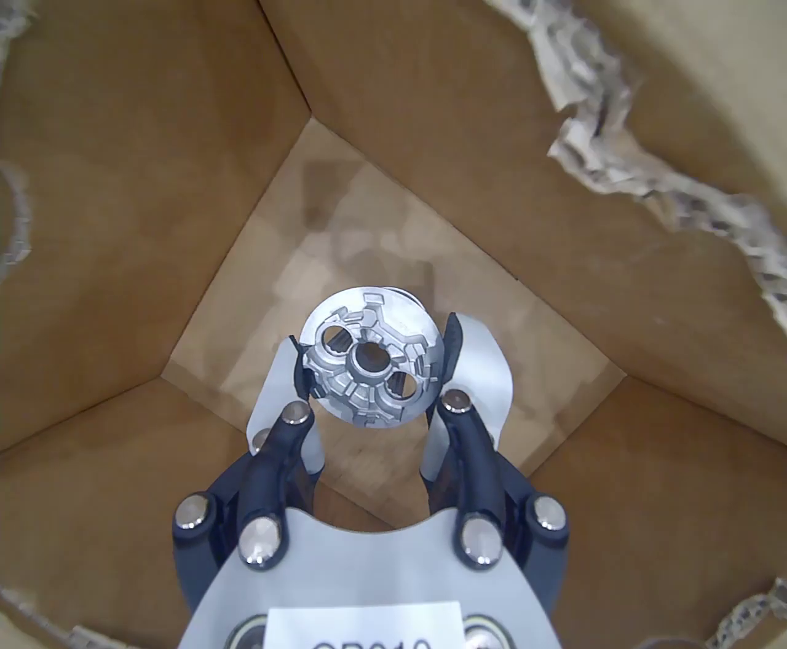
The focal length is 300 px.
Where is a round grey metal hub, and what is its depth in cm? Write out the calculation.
Pixel: (367, 338)
Edges: (371, 287), (371, 426)
Span in the image = 426 - 287 = 139 px
Actual span ≈ 5.2 cm
Distance from the camera = focal length × actual span / span in the image = 300 × 5.2 / 139 = 11.2 cm
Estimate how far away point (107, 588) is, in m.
0.11
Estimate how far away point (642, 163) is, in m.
0.06
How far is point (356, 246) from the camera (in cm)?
20.8
